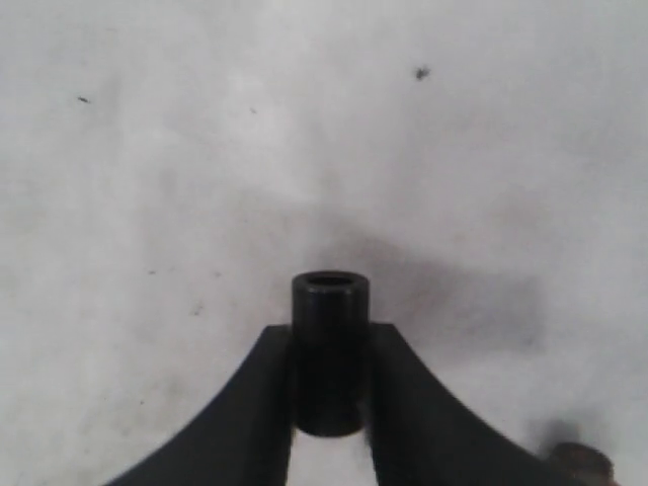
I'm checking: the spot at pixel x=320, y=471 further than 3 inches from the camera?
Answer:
yep
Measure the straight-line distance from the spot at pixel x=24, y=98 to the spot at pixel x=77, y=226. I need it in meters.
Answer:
roughly 0.041 meters
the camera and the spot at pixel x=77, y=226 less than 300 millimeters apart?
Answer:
yep
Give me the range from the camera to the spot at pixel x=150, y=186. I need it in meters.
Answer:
roughly 0.152 meters
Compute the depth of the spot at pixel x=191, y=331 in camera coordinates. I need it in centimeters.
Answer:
roughly 15.4 centimeters
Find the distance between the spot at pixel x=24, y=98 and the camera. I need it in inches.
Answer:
roughly 5.9 inches
